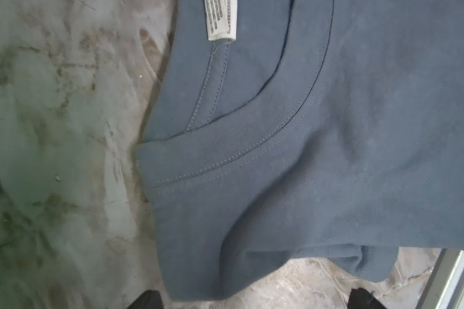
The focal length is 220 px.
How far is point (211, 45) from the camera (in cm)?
13.2
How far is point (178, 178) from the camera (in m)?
0.134
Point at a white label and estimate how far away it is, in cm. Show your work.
Pixel: (219, 11)
Endpoints: (205, 10), (237, 10)
Size in the image = 237 - 205 = 32 px
Physical size ≈ 1.9 cm
Distance from the camera = focal length × physical size / size in the image = 220 × 1.9 / 32 = 13.1 cm
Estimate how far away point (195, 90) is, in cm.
13.4
